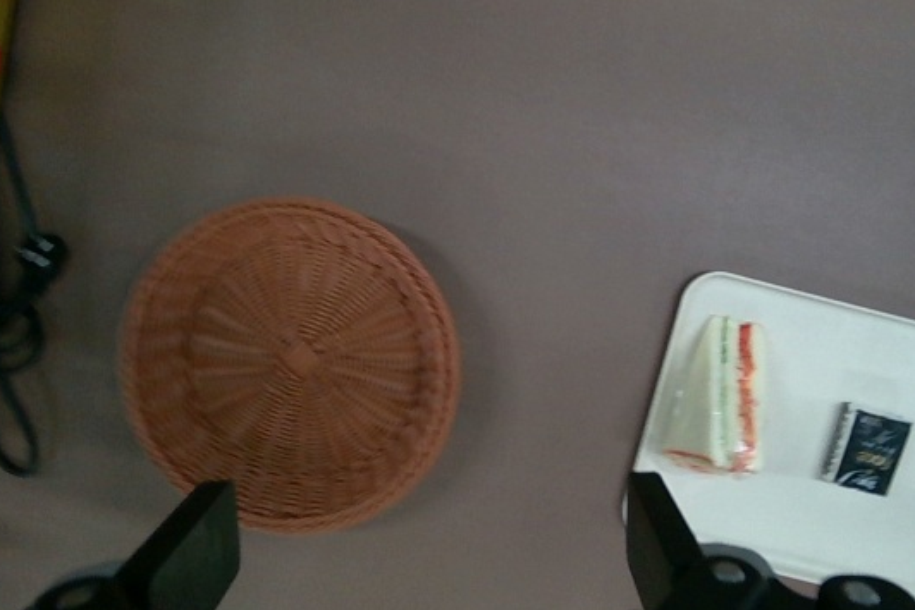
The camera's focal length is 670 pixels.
I'm about to grab the reddish-brown basket at <289, 349>. How wide is it in inches? No need to be exact. Number only.

11

What's the camera depth reading for the reddish-brown basket at <289, 349> in inches? No need to be exact. Number only.

24

